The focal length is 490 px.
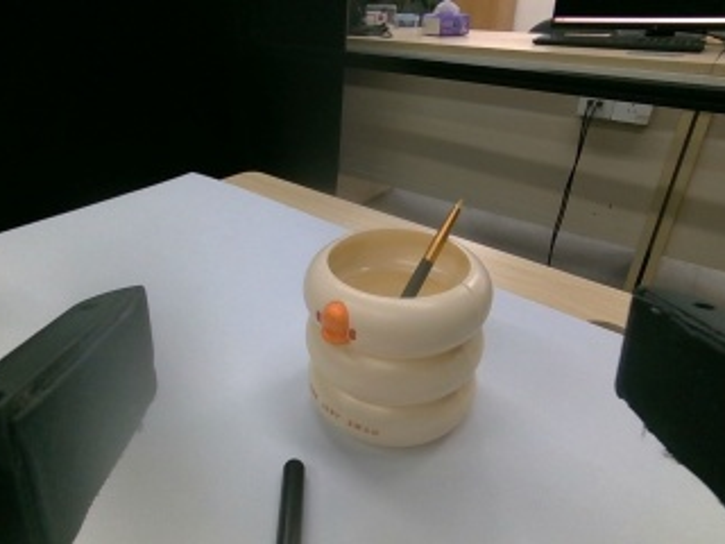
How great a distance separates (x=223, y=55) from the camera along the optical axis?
1.188 metres

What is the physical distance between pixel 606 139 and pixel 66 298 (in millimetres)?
1334

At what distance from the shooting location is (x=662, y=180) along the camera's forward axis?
50.88 inches

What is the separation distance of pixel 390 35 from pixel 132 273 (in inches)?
58.70

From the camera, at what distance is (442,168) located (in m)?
1.637

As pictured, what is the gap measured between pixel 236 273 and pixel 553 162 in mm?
1216

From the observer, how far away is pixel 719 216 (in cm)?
125.6

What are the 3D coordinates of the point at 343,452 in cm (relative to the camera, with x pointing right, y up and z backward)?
(-1.1, -10.2, -27.8)

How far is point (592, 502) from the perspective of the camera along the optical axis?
0.837ft

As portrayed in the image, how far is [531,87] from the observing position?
103.0 centimetres

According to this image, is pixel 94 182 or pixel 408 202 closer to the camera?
pixel 94 182

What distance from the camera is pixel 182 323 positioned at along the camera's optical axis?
378mm

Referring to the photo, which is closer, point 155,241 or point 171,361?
point 171,361

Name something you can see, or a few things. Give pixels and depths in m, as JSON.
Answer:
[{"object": "slim stick", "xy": [440, 241], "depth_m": 0.289}]

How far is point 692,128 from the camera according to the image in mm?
1215

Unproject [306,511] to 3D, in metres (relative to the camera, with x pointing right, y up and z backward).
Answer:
(-0.028, -0.120, -0.246)

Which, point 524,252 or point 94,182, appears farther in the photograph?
point 524,252

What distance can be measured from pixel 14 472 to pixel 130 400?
26 millimetres
